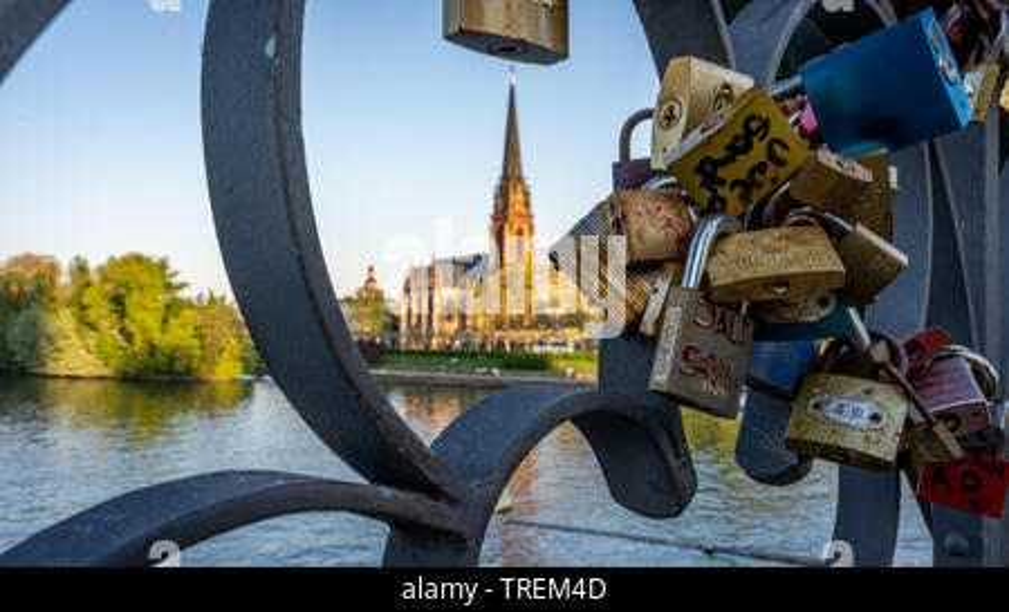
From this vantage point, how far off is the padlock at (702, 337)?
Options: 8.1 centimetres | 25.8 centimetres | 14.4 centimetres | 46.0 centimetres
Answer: 46.0 centimetres
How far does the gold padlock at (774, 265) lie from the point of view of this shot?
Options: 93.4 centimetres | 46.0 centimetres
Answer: 46.0 centimetres
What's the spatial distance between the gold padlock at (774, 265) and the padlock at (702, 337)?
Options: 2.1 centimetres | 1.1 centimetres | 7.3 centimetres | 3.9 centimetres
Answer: 3.9 centimetres
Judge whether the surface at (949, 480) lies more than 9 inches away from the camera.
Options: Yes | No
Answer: Yes
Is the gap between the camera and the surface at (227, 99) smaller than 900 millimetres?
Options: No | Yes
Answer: Yes
